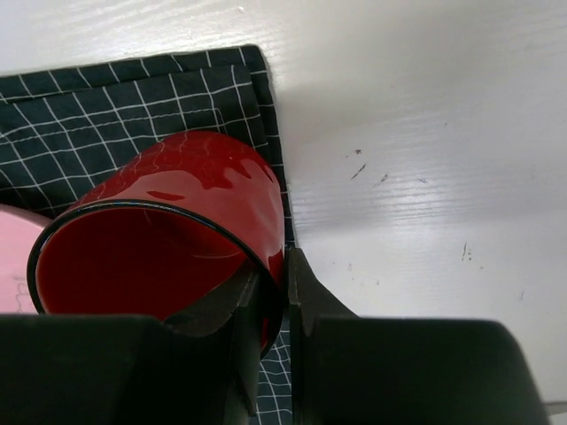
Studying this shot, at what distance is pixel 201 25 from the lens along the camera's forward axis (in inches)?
6.37

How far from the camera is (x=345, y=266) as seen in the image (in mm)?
226

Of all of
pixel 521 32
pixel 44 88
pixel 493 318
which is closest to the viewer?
pixel 521 32

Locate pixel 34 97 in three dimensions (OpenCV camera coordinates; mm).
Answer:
(-137, -60, 183)

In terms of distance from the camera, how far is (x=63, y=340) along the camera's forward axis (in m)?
0.03

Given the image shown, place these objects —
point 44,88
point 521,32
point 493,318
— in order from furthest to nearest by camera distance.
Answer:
point 493,318
point 44,88
point 521,32

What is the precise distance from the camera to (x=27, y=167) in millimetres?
198

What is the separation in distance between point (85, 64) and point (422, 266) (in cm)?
22.3

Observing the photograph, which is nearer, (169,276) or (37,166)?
(169,276)

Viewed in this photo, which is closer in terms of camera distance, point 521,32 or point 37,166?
point 521,32

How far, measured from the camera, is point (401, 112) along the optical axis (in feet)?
0.57

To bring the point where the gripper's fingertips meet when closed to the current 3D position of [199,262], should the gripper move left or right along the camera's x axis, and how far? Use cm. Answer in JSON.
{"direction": "left", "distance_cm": 4.4}

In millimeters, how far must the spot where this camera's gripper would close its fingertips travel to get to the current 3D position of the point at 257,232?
31

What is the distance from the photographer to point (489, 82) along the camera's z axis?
165 millimetres

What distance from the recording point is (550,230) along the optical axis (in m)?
0.20

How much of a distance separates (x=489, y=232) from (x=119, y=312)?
0.20 metres

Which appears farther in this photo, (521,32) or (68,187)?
(68,187)

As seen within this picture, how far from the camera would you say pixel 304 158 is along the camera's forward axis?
0.626 feet

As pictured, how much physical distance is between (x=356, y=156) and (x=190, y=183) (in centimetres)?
10.2

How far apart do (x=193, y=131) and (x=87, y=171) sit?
2.87 inches

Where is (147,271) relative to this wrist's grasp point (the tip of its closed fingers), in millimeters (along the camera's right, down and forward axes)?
(-63, 10, 17)

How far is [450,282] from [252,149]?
0.15 metres

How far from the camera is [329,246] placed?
0.22 metres

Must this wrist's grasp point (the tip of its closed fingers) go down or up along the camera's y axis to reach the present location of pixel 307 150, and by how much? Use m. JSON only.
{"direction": "up", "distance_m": 0.051}

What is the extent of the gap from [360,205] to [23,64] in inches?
7.63

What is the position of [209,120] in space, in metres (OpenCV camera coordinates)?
(-0.042, -0.046, 0.179)

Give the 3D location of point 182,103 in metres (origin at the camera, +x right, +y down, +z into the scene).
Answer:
(-0.056, -0.055, 0.177)
